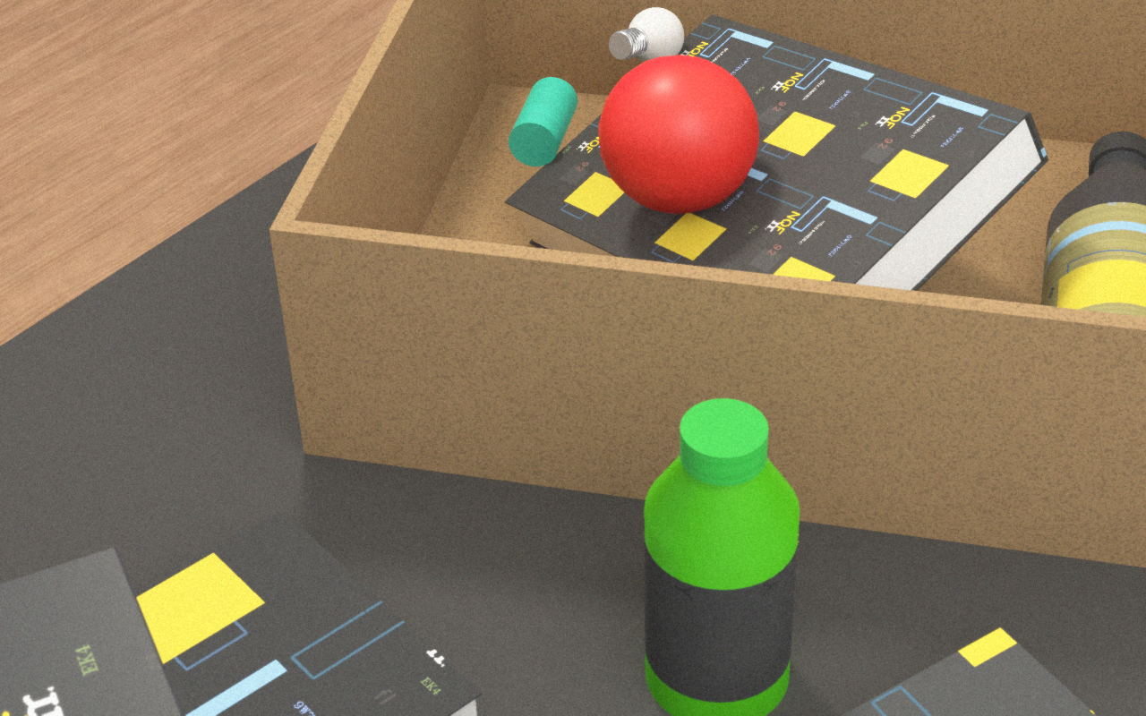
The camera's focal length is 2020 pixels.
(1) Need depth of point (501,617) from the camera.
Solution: It's roughly 0.791 metres from the lens.
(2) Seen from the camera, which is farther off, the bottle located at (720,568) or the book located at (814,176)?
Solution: The book lies farther out.
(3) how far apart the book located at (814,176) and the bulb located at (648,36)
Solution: I get 0.136 metres.
